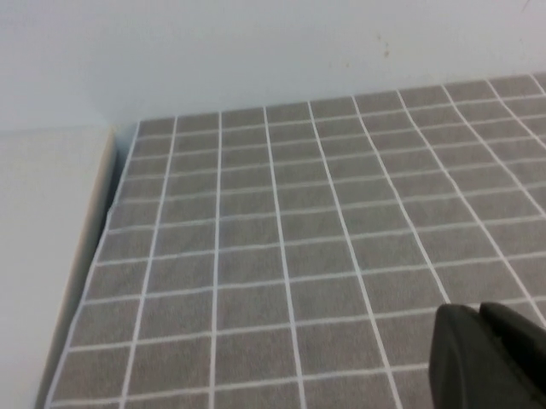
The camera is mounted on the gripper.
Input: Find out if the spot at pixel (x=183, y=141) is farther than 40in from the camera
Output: Nope
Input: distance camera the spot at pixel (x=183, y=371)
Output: Roughly 30.7cm.
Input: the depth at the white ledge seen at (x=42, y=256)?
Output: I'd estimate 40.6cm.
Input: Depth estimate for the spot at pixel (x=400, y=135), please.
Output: The camera is 50.0cm from the spot at pixel (x=400, y=135).
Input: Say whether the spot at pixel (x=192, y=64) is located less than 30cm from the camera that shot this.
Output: Nope
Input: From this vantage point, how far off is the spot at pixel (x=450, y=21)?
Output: Around 54.1cm.
